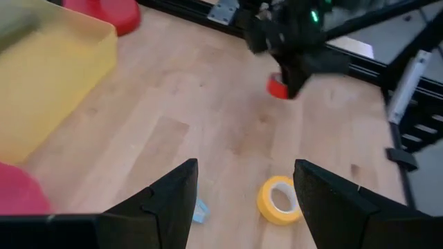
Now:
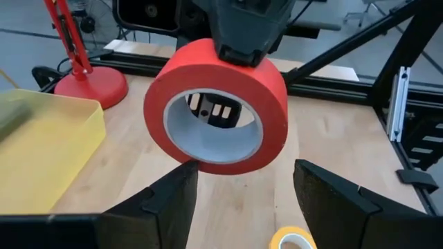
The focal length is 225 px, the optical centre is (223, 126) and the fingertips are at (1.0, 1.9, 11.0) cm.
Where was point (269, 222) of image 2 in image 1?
[263, 169]
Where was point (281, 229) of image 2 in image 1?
[273, 178]
